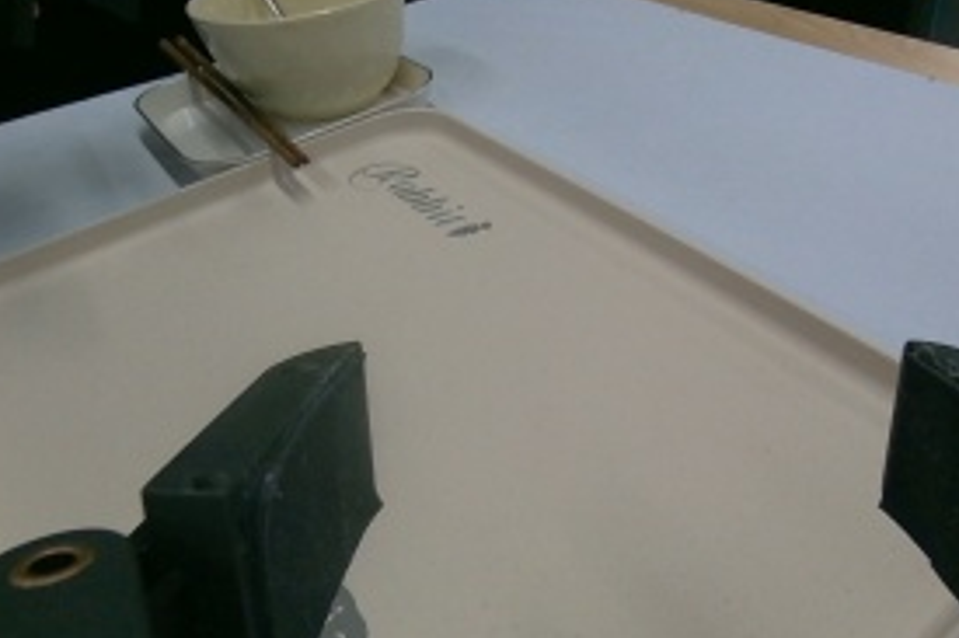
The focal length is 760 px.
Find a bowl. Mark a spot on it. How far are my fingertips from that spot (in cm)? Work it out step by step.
Where the fingertips would meet: at (648, 409), depth ≈ 11.2 cm
Bowl: at (305, 26), depth ≈ 39.4 cm
Forward = object depth − fingertip depth = 39.4 − 11.2 = 28.2 cm
Right of the fingertips ≈ -15.7 cm
Down from the fingertips ≈ -18.4 cm
Distance = √(forward² + right² + down²) = √(28.2² + (-15.7)² + (-18.4)²) = 37.2 cm
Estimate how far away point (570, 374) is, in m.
0.268
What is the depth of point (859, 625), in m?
0.188
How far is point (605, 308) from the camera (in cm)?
29.4
